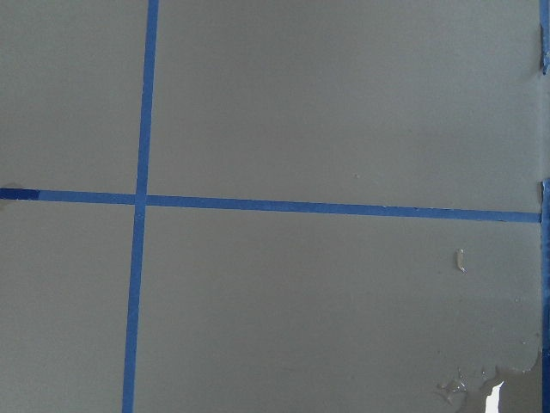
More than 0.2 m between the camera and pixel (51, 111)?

yep

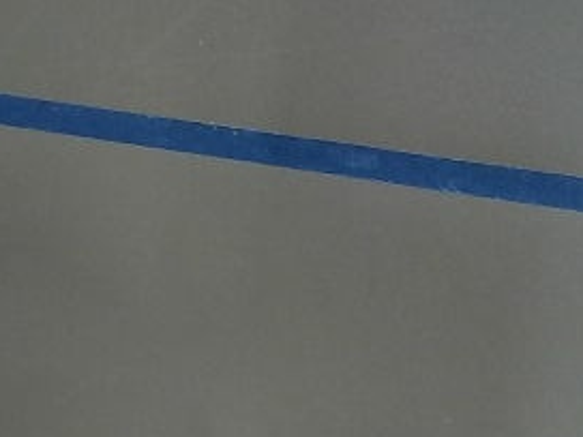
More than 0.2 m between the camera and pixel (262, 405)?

yep

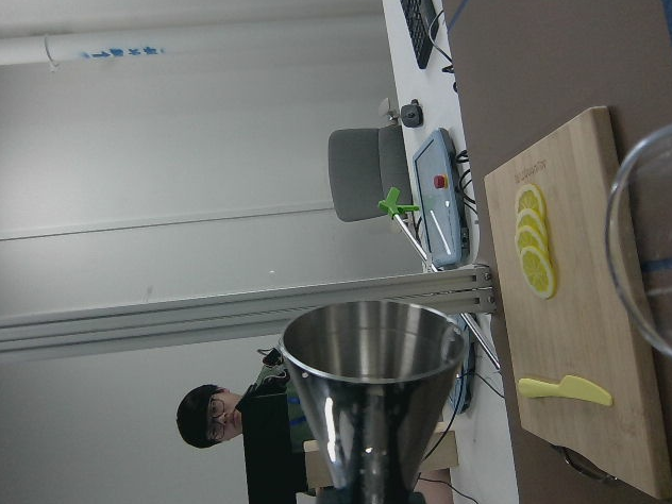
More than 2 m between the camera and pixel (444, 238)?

nope

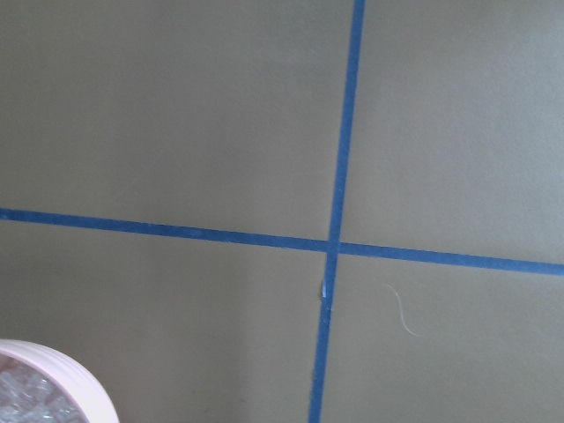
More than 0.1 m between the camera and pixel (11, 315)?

yep

